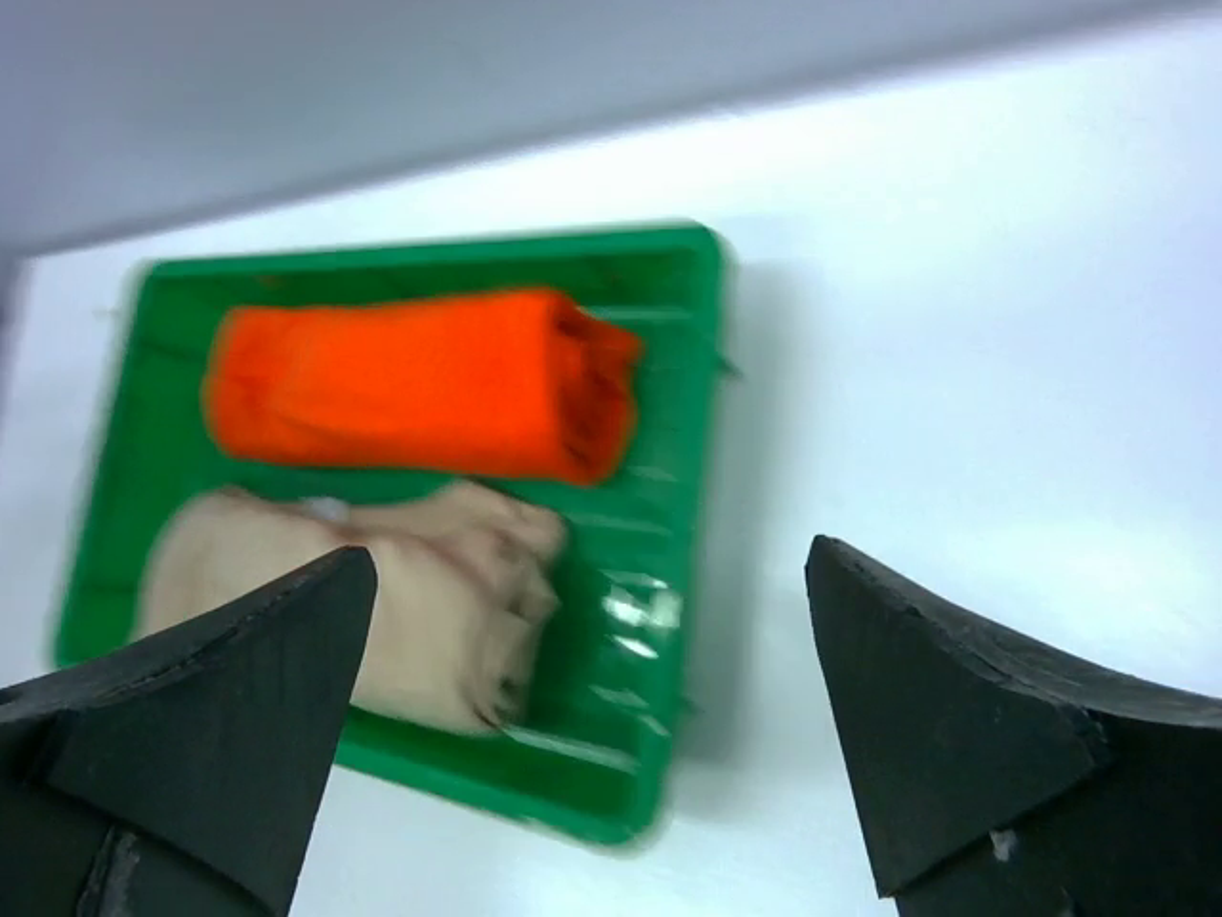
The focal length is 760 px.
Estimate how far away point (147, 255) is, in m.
0.51
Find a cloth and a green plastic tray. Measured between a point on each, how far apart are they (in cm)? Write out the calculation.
Cloth: pixel (506, 383), depth: about 31.8 cm
Green plastic tray: pixel (579, 768), depth: about 31.9 cm
Offset in the image plane: about 16.6 cm
Depth offset = 31.9 - 31.8 = 0.1 cm
Total distance = sqrt(offset in the image plane^2 + depth offset^2) = sqrt(16.6^2 + 0.1^2) = 16.6 cm
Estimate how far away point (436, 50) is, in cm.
35.9
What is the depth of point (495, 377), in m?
0.32
